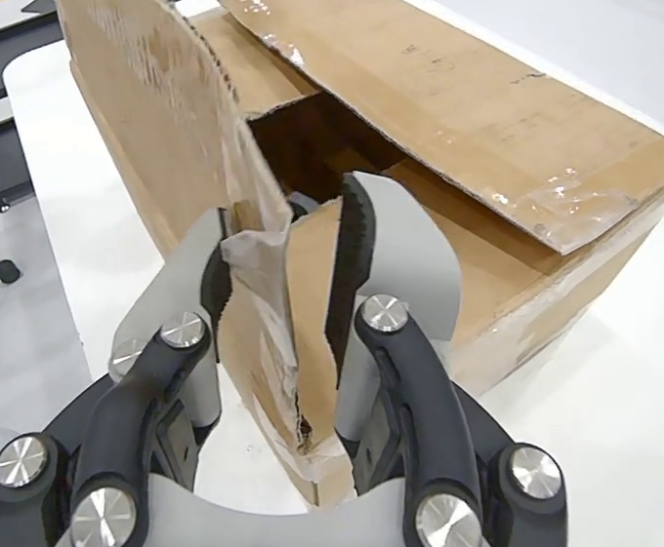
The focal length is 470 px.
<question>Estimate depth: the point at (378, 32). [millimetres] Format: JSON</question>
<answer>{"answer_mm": 309}</answer>
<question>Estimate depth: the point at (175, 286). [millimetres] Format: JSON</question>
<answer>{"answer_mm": 97}</answer>
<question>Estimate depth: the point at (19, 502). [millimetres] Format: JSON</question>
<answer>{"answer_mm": 66}</answer>
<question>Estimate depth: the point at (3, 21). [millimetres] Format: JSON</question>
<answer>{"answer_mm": 1932}</answer>
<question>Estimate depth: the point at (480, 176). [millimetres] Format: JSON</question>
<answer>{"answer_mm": 222}</answer>
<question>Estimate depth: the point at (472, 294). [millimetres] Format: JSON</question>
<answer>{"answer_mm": 209}</answer>
